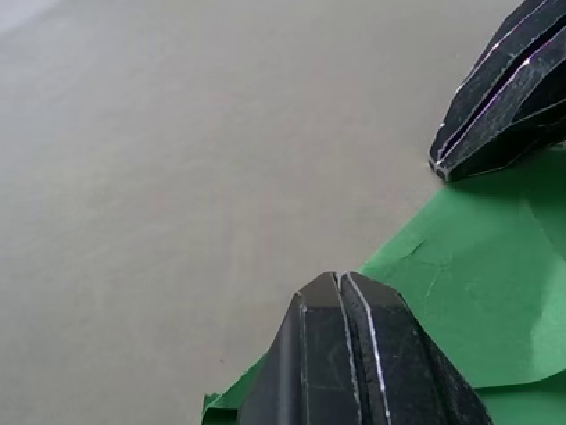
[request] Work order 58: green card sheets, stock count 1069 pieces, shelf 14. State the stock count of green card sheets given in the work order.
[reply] The stock count is 1069 pieces.
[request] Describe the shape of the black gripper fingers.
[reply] They are angular and faceted, narrowing toward blunt tips.
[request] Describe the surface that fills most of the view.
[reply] It is a plain, smooth-looking grey surface.
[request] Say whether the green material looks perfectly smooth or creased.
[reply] Creased
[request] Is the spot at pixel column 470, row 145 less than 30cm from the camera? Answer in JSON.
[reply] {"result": true}
